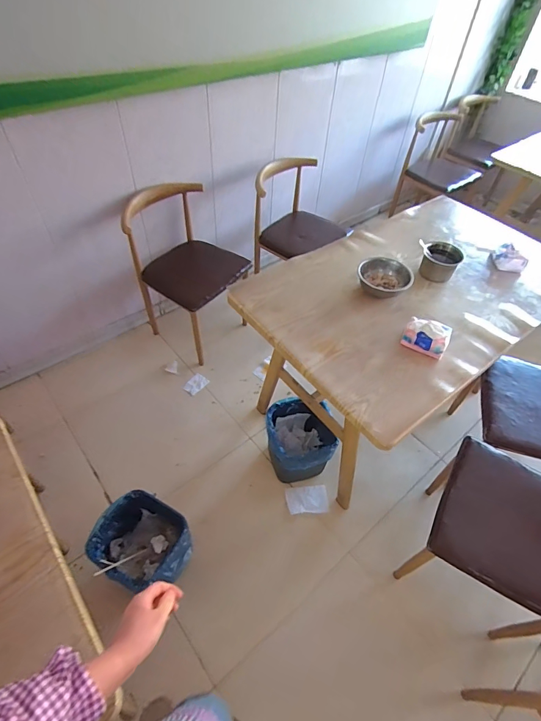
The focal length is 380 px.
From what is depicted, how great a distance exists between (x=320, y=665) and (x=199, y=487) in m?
0.724

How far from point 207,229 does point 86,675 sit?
6.469ft

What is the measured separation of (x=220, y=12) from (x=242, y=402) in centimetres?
165.3

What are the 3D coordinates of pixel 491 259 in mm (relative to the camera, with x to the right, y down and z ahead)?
(833, -382, 1448)

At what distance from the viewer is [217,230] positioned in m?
2.138

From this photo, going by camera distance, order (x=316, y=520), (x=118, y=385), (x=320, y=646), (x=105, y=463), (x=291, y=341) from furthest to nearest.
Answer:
1. (x=118, y=385)
2. (x=105, y=463)
3. (x=316, y=520)
4. (x=320, y=646)
5. (x=291, y=341)

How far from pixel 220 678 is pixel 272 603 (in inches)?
10.28

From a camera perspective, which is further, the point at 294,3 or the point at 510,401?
the point at 294,3

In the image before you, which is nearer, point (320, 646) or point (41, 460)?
point (320, 646)

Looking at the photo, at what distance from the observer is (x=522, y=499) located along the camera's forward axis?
1171mm

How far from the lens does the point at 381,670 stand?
1259mm

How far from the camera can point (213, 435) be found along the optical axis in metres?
1.766

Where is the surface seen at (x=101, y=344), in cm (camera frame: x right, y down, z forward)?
(-89.2, -8.2, 201.8)

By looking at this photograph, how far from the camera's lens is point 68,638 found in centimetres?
65.3

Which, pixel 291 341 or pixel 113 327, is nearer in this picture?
pixel 291 341

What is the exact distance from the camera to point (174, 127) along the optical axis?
5.628ft

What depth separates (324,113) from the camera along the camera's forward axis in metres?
2.222

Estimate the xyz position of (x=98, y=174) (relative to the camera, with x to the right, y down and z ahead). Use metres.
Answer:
(-0.750, -0.811, 1.674)

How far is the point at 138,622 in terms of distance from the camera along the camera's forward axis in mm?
534

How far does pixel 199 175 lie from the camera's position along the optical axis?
1885mm

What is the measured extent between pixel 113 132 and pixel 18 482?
1440 millimetres

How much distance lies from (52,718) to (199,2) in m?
2.106

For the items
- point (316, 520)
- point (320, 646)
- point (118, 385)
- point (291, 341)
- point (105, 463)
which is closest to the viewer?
point (291, 341)
